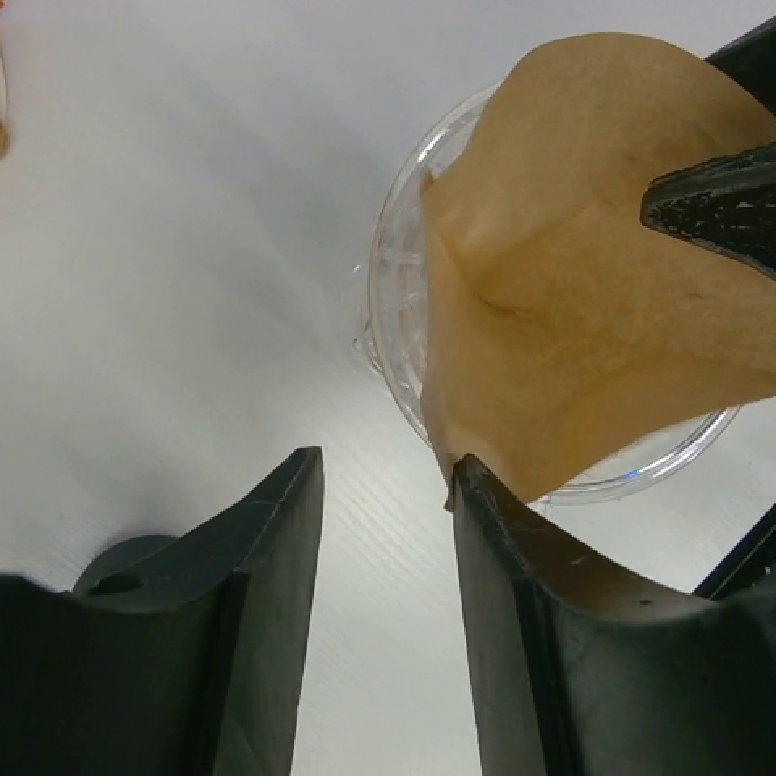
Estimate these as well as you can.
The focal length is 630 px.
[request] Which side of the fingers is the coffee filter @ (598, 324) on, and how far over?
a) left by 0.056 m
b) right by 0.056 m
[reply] b) right by 0.056 m
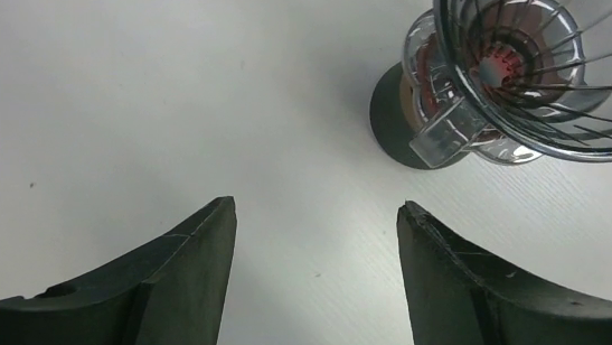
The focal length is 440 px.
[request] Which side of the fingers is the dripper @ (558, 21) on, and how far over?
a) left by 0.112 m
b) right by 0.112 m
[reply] b) right by 0.112 m
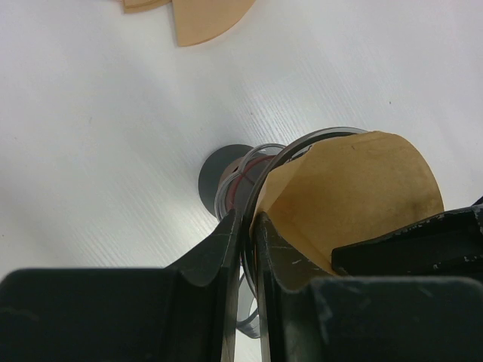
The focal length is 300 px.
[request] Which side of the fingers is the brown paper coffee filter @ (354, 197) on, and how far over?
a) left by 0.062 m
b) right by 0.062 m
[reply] b) right by 0.062 m
